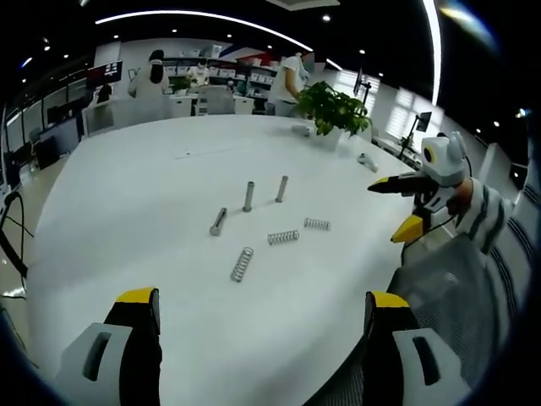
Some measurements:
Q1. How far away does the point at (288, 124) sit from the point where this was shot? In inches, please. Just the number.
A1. 44.8

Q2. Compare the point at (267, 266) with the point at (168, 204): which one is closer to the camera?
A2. point at (267, 266)

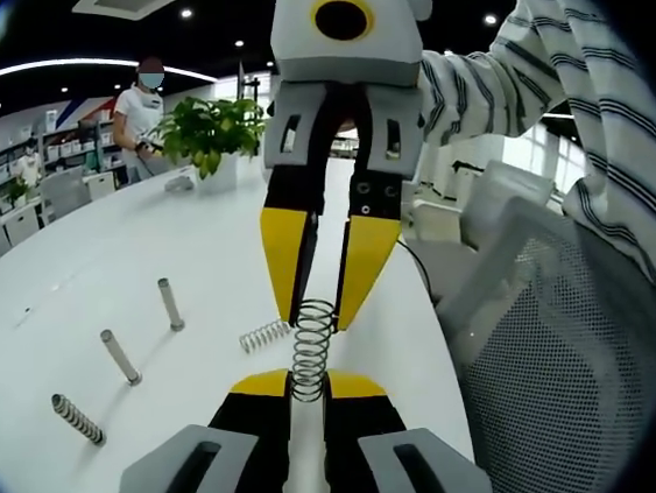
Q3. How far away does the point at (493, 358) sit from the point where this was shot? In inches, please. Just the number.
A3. 7.6

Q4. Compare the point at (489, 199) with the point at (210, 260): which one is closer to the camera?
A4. point at (210, 260)

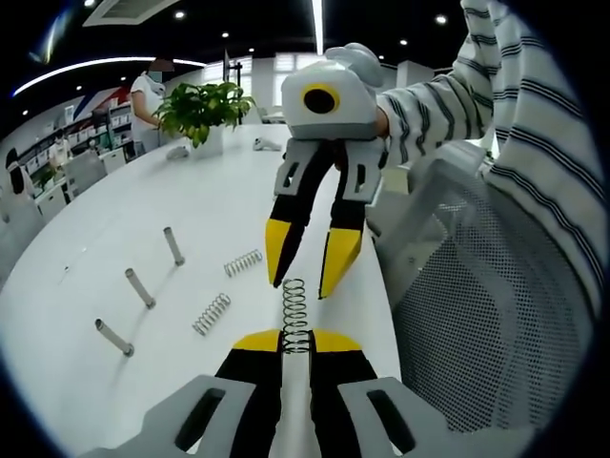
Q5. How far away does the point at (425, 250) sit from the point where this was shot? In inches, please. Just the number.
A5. 9.3

